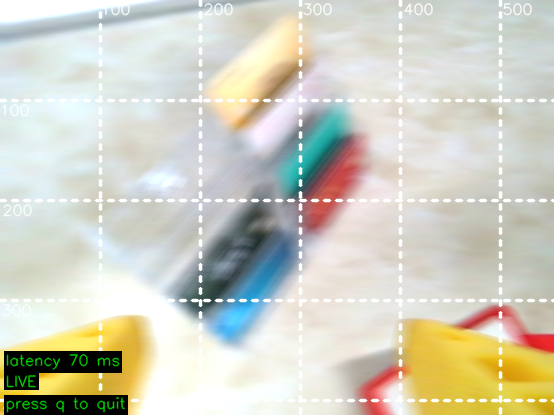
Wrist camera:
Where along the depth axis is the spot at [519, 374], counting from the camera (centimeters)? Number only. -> 7.0
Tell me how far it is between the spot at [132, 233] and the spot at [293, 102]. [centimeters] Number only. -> 16.4
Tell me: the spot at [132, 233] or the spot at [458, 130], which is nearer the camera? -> spot at [132, 233]
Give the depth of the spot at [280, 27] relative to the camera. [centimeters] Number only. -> 22.5
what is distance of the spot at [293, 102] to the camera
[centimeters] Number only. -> 23.7
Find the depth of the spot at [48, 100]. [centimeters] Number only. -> 31.5
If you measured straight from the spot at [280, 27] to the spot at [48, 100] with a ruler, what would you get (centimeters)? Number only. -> 23.3
